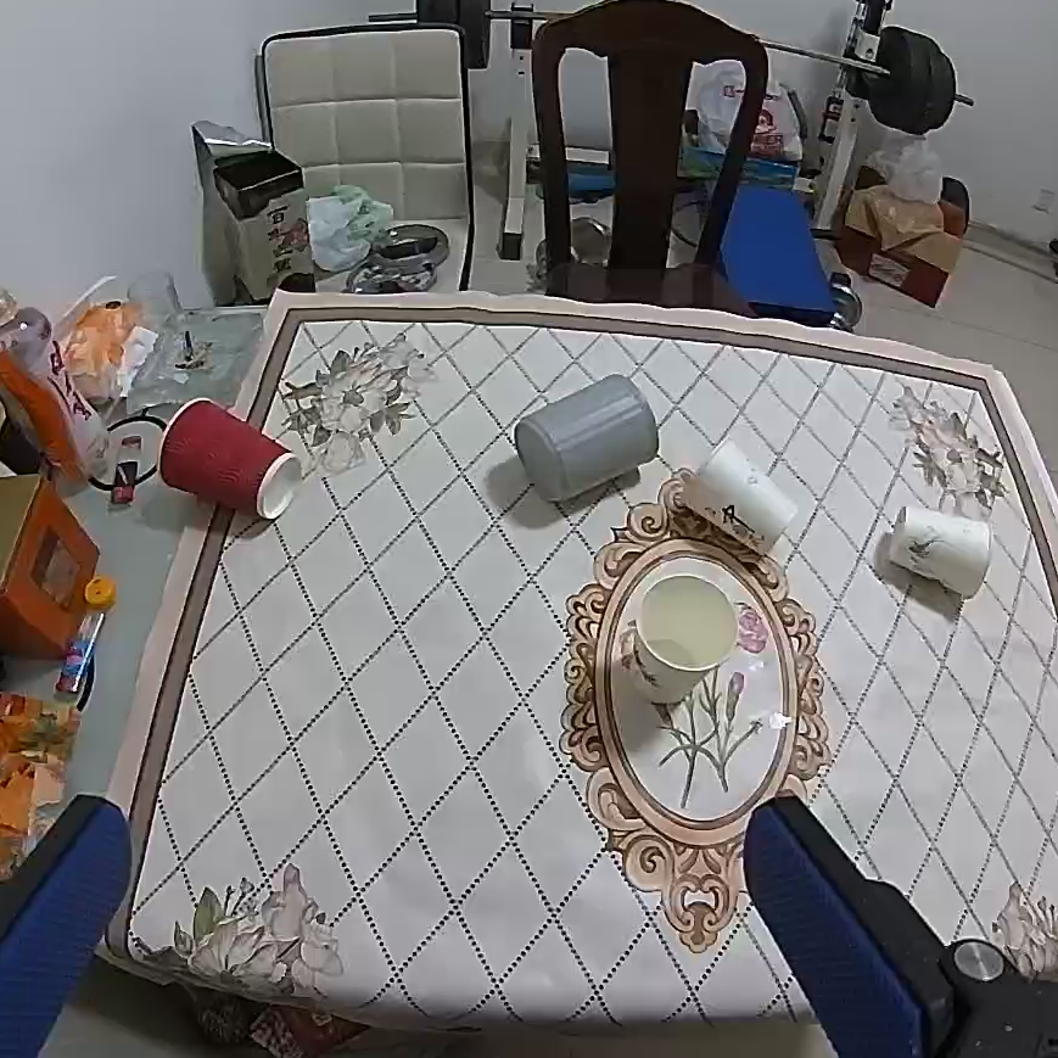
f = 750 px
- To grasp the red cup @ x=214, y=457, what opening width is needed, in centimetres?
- That'd be about 7.3 centimetres.
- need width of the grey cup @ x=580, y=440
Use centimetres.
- 7.7 centimetres, roughly.
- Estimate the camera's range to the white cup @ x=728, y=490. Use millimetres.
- The camera is 579 millimetres from the white cup @ x=728, y=490.
